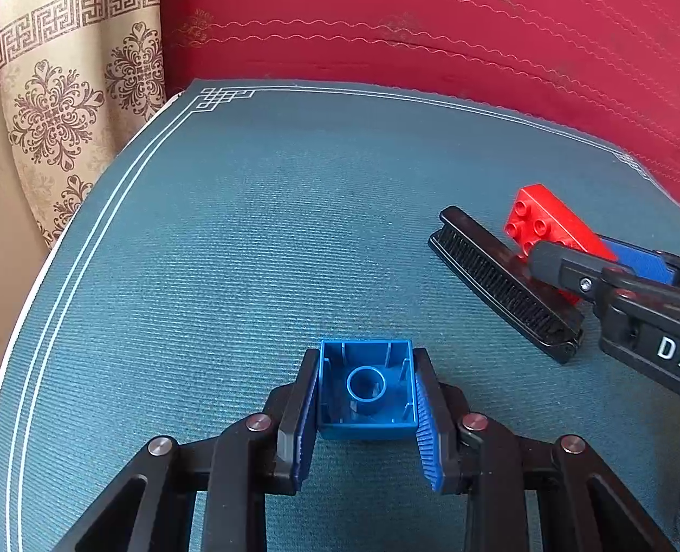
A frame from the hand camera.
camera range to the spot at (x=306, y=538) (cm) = 8.8
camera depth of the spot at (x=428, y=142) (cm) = 28.6
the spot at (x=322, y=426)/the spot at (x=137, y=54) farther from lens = spot at (x=137, y=54)
